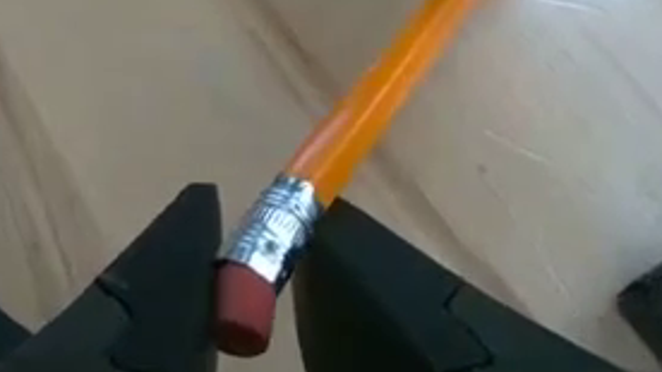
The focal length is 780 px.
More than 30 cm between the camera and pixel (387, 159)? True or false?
False.
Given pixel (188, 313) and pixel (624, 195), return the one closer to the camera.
Pixel (188, 313).
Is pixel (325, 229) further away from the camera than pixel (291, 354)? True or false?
False.
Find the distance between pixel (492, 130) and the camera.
16.4 cm.
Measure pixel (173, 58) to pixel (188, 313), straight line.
9.7 cm.
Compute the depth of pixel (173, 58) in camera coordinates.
15.7 cm.
